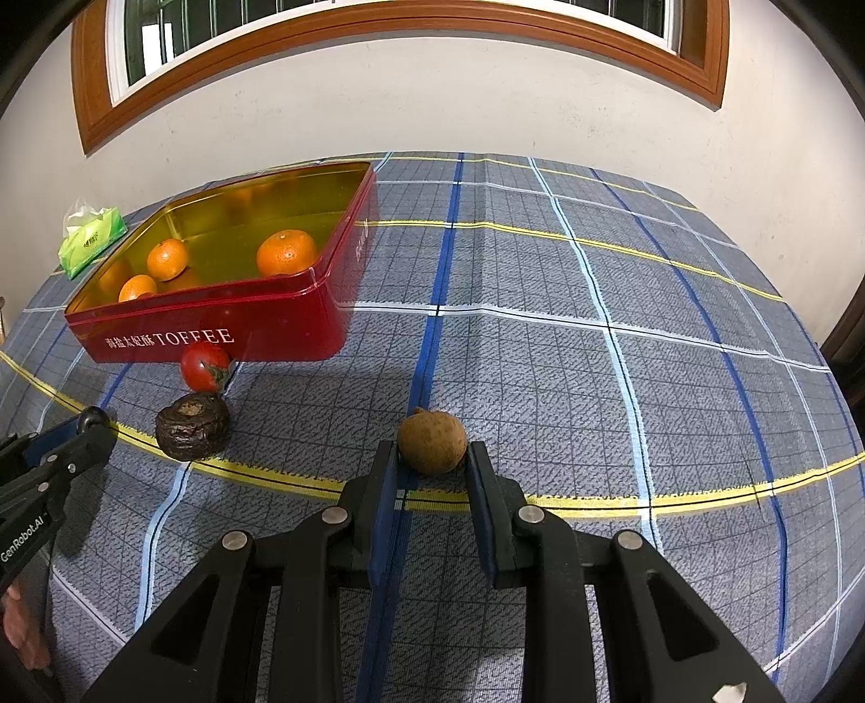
How far does the camera sit from the tin, in mm? Tell me briefly.
Answer: Roughly 146 millimeters.
Teleop here, how wide is the brown round fruit so I can set the jaws, in mm? Tell me briefly.
Answer: Approximately 25 millimeters.
distance the brown round fruit at (431,441) and the tin at (227,330)
(Unit: mm) Tell me briefly.
Answer: About 117 millimeters.
